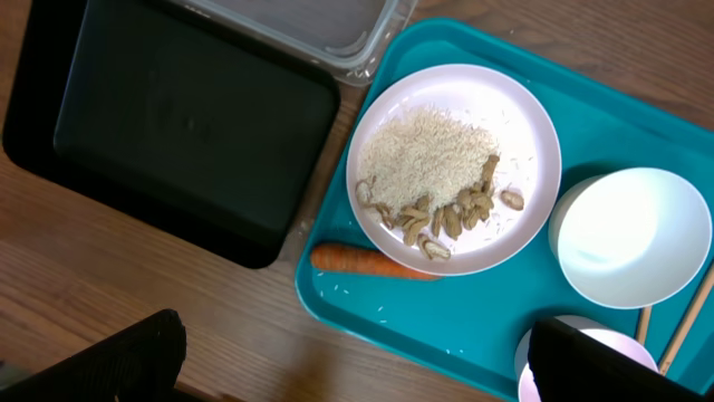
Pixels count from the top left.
**Question:** Give your best guess for how wide the rice located at column 425, row 152 is. Report lengths in inches.
**Answer:** 4.4

**Question:** Estimate the camera's range to the plate located at column 466, row 89. Report lengths in inches.
**Answer:** 12.4

**Question:** Tell me if the plate located at column 466, row 89 is wider than 4 inches.
**Answer:** yep

**Question:** What's the camera's distance to the rice located at column 425, row 152 (inches)?
**Answer:** 12.9

